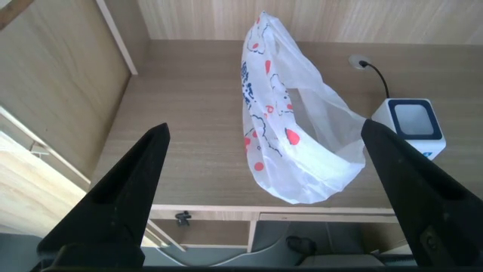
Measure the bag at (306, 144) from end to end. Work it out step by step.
True size: about 28.8 cm
Edges: (241, 70), (343, 187)
Size in pixels = sqrt((343 - 241)^2 + (187 - 70)^2) = 155 px
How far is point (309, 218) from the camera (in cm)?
53.0
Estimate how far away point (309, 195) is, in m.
0.415
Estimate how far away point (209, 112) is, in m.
0.561
